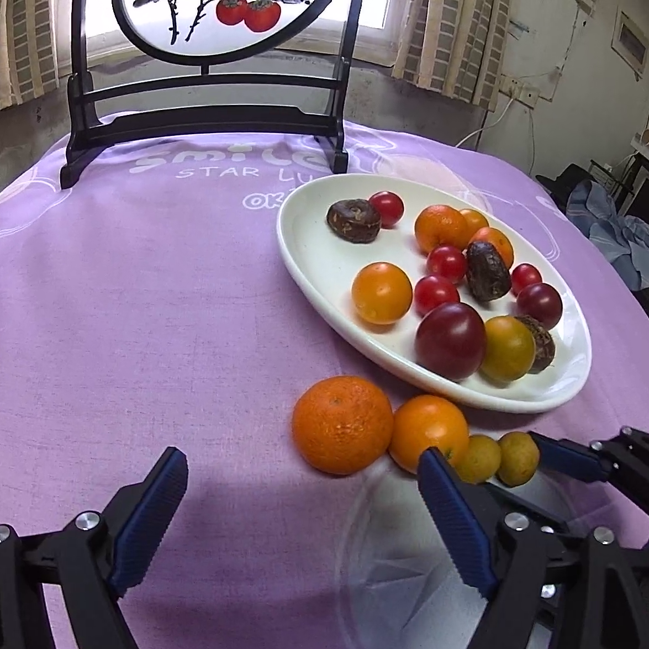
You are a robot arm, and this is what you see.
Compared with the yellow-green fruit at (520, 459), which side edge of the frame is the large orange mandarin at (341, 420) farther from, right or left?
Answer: right
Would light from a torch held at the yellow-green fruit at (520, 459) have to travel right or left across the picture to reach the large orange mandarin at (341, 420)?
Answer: left
